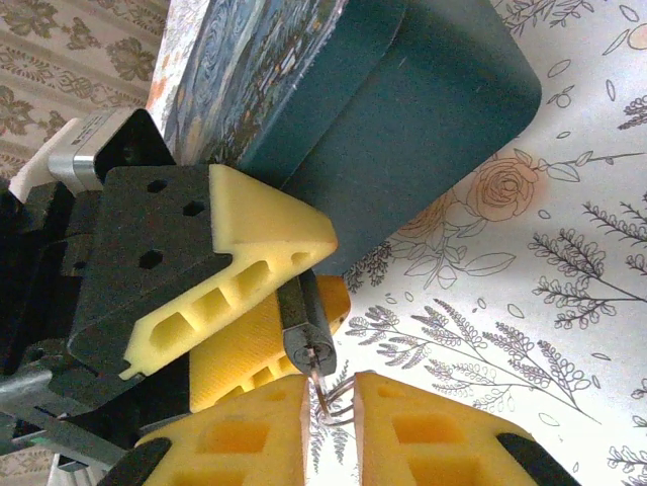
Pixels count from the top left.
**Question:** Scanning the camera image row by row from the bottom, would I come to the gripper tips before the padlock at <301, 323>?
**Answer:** yes

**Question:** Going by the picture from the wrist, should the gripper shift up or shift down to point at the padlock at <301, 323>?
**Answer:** up

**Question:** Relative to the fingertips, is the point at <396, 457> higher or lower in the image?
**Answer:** lower

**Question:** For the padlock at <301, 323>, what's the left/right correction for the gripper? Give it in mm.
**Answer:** left by 7

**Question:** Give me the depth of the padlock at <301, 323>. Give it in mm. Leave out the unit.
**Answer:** 101

